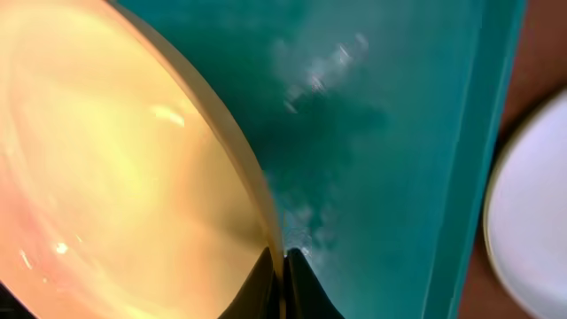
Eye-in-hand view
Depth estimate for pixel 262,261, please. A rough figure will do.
8 cm.
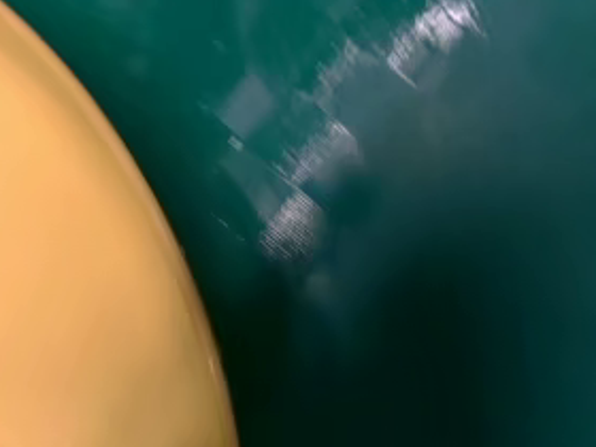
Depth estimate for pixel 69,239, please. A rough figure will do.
12 cm.
